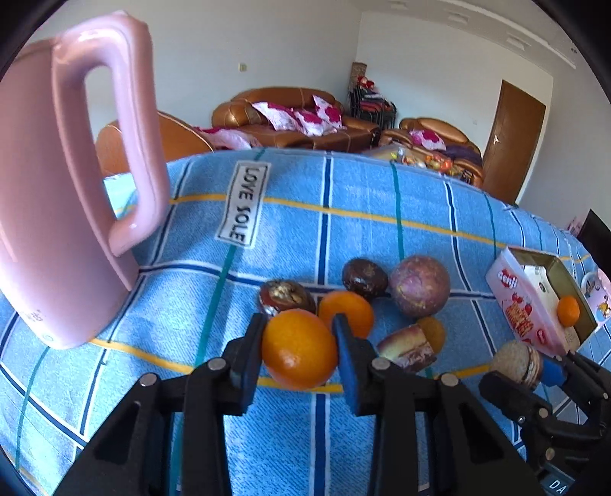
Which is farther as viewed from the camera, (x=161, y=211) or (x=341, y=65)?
(x=341, y=65)

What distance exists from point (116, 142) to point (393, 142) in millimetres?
3080

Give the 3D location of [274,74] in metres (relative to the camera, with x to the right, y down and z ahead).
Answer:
(-0.287, -2.212, 2.104)

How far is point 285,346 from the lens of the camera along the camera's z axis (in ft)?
0.309

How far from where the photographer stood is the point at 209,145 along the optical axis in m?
0.782

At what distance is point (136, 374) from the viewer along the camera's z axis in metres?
0.108

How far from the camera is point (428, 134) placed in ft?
8.509

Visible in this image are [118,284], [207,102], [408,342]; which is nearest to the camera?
[408,342]

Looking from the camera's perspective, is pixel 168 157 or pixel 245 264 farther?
pixel 168 157

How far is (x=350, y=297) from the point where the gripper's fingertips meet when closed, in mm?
39

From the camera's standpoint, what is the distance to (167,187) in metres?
0.132

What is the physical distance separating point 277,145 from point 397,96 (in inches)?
120.73

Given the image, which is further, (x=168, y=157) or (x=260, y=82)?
(x=260, y=82)

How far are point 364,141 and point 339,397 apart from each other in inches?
121.22

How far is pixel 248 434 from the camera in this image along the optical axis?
98mm

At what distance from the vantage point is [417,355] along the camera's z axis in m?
0.114

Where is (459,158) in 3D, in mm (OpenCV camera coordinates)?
(2200, -1411, 2417)

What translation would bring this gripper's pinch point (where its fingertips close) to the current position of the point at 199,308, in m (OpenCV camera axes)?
(-0.069, -0.002, 0.021)

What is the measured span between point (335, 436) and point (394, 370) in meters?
0.068

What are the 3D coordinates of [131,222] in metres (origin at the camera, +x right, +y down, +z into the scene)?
(-0.116, -0.027, 0.131)

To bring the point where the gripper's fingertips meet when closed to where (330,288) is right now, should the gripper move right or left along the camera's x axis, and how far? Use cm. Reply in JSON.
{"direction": "right", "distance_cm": 2.6}

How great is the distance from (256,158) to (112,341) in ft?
0.733

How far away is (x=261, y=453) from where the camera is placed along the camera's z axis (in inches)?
3.54

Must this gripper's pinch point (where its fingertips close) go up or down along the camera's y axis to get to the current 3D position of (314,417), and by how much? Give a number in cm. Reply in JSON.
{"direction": "down", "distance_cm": 5.4}

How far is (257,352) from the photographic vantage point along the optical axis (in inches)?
3.66

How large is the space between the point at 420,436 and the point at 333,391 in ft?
0.217

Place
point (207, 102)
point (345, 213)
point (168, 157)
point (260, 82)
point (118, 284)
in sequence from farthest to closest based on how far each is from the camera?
point (260, 82)
point (207, 102)
point (168, 157)
point (345, 213)
point (118, 284)
